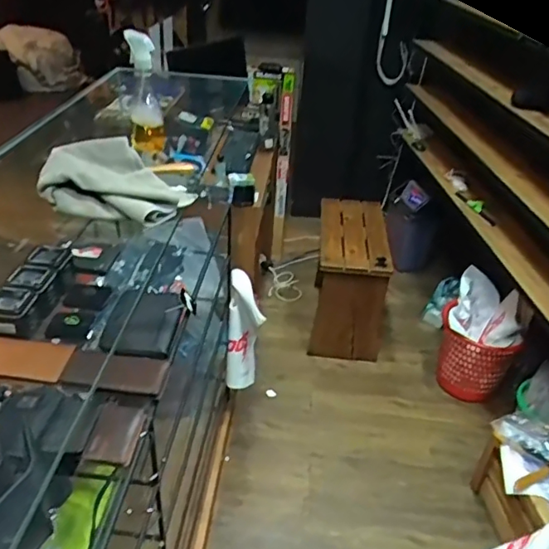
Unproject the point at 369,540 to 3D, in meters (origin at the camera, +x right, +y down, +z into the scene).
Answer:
(0.286, 0.801, 1.664)

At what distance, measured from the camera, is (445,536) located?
5.500 feet

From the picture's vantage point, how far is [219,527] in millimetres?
1643

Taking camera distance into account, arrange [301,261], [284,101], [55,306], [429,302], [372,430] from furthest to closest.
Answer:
[301,261]
[429,302]
[284,101]
[372,430]
[55,306]

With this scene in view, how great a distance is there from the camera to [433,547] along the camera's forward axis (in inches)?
64.68

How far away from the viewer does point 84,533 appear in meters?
1.038

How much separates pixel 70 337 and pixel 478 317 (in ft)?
5.067

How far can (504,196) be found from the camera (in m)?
1.751

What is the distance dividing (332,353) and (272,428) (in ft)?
1.427

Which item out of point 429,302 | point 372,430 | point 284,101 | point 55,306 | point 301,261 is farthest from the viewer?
point 301,261

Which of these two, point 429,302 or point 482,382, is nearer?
point 482,382

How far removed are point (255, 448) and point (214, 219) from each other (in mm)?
824

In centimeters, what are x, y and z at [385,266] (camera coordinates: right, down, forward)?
(41.1, -2.9, 204.8)

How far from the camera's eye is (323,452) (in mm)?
1907

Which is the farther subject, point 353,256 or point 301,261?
point 301,261

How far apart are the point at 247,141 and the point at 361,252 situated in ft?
1.995

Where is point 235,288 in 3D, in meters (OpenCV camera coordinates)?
(-0.120, 0.042, 1.683)

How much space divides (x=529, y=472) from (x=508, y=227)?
79.6cm

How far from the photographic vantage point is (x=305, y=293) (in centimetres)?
263.5

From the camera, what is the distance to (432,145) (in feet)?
7.960

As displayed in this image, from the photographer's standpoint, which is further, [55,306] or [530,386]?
[530,386]

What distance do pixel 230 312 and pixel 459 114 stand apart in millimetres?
1148

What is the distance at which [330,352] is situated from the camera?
230.5 cm
